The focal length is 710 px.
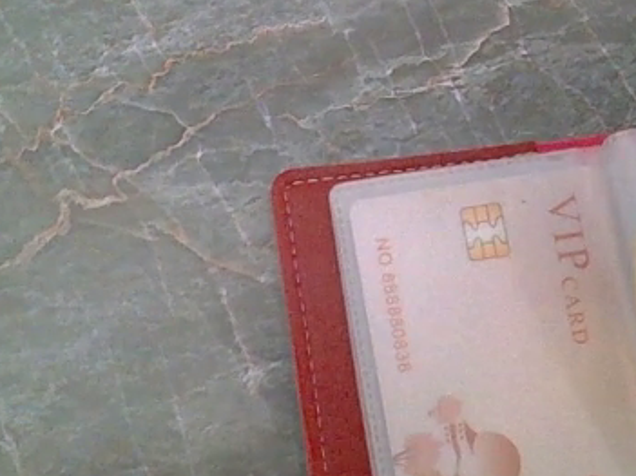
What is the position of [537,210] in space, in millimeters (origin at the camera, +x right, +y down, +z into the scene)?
(45, -6, 145)

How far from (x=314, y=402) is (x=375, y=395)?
0.042 ft

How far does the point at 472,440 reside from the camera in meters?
0.136

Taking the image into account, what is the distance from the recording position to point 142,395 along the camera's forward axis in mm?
149

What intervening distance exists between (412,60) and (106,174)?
71 millimetres

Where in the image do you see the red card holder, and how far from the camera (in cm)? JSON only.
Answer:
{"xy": [312, 399], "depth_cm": 14.3}

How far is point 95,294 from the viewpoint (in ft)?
0.501

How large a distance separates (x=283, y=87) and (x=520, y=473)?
0.314 feet

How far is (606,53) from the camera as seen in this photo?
161mm

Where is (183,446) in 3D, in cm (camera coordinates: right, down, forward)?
(-2.7, 4.3, 14.7)

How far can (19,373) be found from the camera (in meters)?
0.150

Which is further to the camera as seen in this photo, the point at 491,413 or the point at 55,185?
the point at 55,185

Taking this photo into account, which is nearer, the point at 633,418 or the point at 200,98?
the point at 633,418

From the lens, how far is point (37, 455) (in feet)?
0.482

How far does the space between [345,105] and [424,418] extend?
7.0cm

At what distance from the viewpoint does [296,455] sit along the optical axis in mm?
146

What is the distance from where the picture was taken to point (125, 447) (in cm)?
14.7
